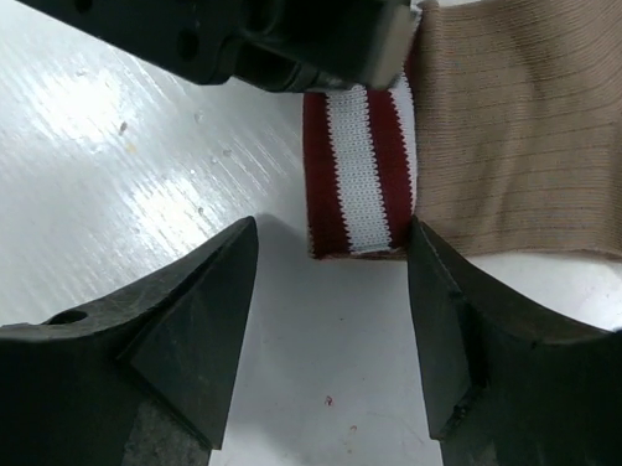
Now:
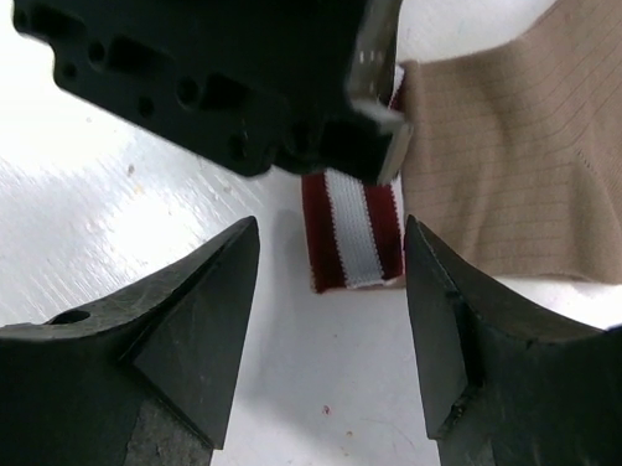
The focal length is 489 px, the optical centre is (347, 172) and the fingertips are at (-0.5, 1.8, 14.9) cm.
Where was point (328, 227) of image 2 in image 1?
[331, 181]
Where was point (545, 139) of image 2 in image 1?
[584, 94]
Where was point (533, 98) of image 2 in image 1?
[571, 45]
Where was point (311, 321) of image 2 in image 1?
[310, 291]
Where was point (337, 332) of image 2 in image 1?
[340, 306]
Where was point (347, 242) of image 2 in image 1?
[351, 199]
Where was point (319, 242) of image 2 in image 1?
[319, 198]
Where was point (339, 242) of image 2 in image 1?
[343, 200]
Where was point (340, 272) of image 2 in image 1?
[343, 235]
